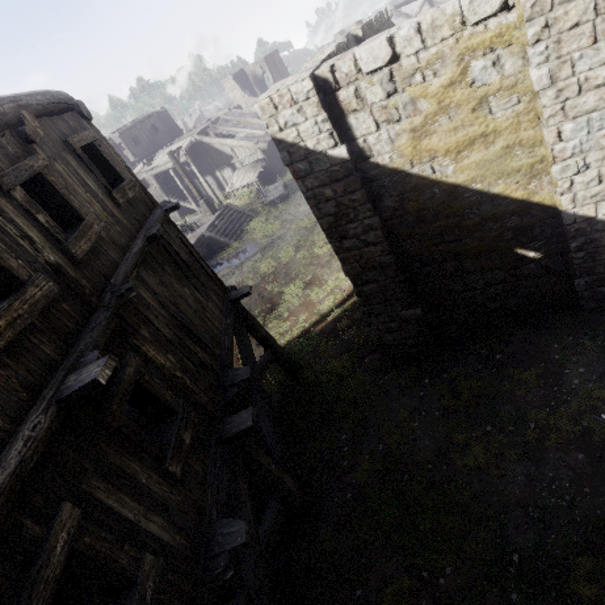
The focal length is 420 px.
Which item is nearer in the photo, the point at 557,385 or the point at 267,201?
the point at 557,385

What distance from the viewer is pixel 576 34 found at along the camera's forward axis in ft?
18.8

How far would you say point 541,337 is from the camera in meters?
9.02

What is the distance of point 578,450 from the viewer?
680 cm

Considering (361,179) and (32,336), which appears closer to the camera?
(32,336)

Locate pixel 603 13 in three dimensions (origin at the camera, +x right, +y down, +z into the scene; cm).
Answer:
(428, -411, 548)

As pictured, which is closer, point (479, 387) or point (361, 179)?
point (361, 179)

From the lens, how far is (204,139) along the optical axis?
3557 cm

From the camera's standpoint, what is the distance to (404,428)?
381 inches

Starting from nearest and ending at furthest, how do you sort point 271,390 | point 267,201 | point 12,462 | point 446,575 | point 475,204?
point 12,462 < point 446,575 < point 475,204 < point 271,390 < point 267,201

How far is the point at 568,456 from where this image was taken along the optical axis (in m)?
6.86

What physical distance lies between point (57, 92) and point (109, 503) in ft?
25.3

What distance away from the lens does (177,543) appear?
17.6 feet

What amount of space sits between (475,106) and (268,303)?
1409 cm

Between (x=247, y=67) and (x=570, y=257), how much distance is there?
5746 centimetres

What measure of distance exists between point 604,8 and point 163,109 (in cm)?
4974

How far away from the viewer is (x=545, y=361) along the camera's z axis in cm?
852

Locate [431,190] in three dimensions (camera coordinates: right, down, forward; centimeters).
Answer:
(266, -230, 831)

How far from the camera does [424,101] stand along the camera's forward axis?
7249 millimetres

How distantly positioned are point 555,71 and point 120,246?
7.77m

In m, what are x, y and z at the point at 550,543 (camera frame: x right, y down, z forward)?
(3.63, 3.49, 5.99)

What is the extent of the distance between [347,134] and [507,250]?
4.15 metres

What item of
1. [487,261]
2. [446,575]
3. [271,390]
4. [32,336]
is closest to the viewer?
[32,336]
